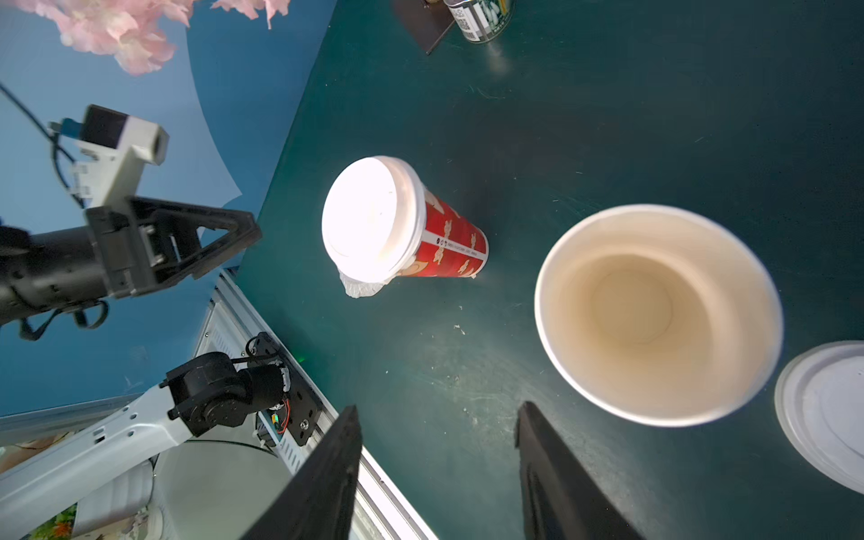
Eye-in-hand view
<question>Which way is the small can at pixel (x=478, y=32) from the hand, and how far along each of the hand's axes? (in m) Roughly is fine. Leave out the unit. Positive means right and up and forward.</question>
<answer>[0.06, 0.15, 0.40]</answer>
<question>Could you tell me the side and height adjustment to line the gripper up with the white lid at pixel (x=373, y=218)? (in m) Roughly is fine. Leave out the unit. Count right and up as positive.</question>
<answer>[-0.04, 0.01]</answer>
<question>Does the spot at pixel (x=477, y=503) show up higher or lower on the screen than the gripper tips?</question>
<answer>lower</answer>
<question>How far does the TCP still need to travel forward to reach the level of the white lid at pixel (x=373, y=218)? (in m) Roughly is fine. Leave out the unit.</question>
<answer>0.14</answer>
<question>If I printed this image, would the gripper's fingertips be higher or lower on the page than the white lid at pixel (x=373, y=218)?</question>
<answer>lower</answer>
